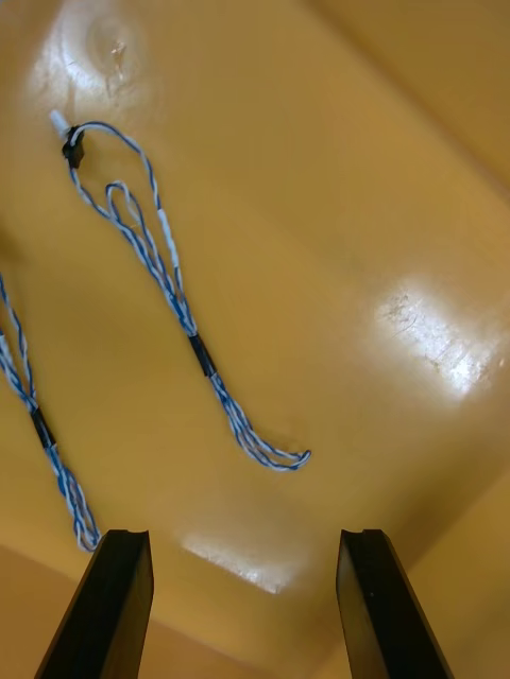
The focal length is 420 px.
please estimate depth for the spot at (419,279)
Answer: About 17.8 cm.
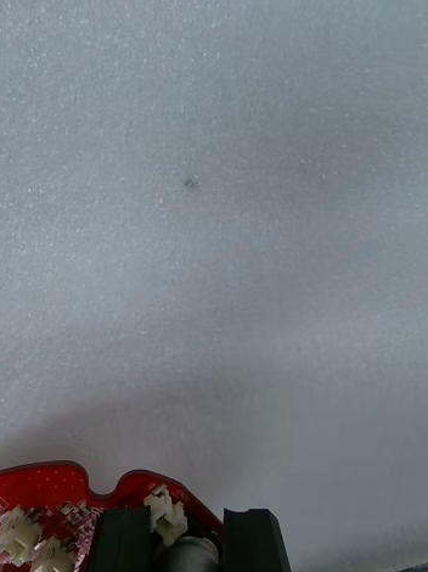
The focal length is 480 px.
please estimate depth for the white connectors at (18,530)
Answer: About 10.7 cm.
